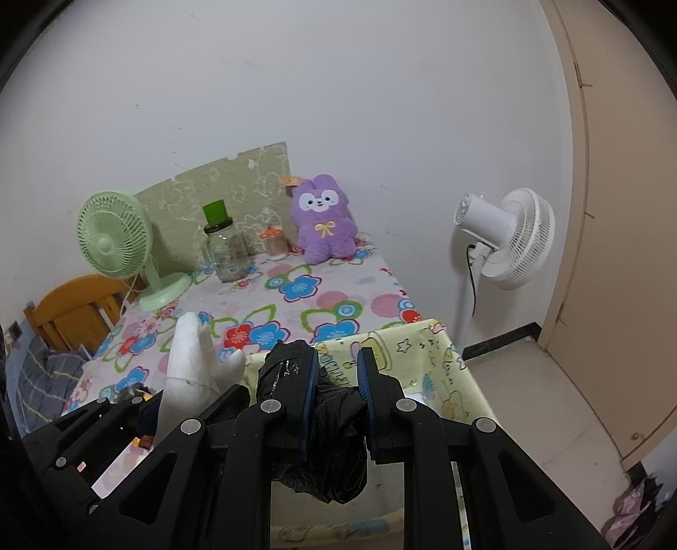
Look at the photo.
**Write the position of the white floor fan relative to the camera as x, y, z, in centimetres, using the axes x right, y down, z forward.**
(44.8, -15.2, 53.6)

**What are the camera-frame x, y, z coordinates of the purple plush rabbit, in centimetres? The axes are x right, y down, z forward.**
(-1.8, -13.0, 55.6)

